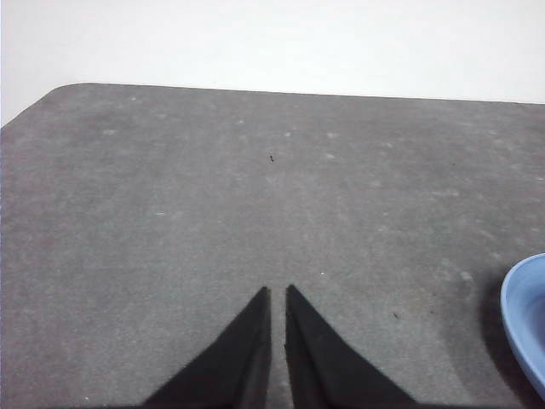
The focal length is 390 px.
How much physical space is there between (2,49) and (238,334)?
76.2cm

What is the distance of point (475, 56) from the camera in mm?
720

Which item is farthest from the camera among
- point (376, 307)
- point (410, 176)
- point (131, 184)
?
point (410, 176)

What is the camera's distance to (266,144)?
1.703 feet

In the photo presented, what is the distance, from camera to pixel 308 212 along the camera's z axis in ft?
1.265

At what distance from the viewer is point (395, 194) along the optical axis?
1.408ft

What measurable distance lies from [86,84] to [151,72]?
112 millimetres

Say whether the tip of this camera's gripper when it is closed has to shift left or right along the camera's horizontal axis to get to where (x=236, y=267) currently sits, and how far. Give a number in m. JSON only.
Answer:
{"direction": "left", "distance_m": 0.035}

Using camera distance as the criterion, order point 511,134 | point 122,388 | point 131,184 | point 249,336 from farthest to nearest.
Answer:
point 511,134 > point 131,184 > point 122,388 > point 249,336

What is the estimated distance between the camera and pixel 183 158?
0.464 metres

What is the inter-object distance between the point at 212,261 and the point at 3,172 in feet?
0.866

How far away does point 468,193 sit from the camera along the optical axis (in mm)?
444

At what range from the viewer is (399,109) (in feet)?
2.258

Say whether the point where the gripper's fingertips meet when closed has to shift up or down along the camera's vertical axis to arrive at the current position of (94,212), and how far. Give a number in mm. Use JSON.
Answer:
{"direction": "up", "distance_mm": 23}

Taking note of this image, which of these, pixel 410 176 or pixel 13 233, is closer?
pixel 13 233

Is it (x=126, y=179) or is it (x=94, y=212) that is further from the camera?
(x=126, y=179)

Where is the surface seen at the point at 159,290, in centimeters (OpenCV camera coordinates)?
(-8.7, 6.3, 28.2)

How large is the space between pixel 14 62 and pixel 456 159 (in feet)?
2.354

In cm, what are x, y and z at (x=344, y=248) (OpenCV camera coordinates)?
(5.8, 3.8, 34.1)

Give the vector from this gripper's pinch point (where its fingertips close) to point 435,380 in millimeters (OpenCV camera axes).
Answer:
(94, 77, 114)

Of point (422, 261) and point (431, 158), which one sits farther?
point (431, 158)

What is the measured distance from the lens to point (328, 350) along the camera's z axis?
82 mm

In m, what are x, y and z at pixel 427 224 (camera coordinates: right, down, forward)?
(0.146, 0.019, 0.383)

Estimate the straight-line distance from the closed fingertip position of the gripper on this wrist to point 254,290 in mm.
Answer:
170

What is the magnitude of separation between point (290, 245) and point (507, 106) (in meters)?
0.640

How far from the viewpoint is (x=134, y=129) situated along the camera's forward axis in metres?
0.528

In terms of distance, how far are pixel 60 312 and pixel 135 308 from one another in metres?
0.048
